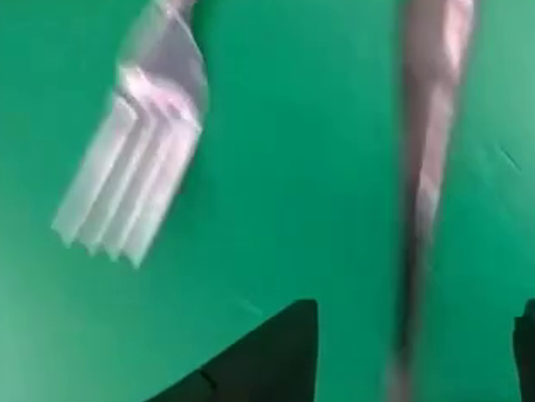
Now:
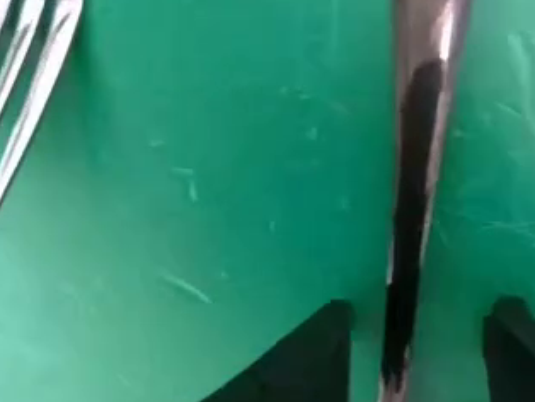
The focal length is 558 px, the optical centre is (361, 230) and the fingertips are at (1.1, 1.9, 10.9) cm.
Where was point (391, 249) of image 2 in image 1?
[395, 279]
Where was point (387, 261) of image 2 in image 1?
[392, 288]
